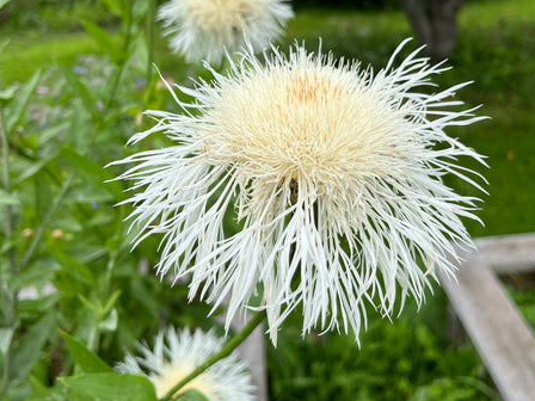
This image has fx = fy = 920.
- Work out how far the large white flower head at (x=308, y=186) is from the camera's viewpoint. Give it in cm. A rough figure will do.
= 26
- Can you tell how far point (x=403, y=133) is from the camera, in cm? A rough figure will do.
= 27
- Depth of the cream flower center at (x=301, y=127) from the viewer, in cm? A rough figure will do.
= 26
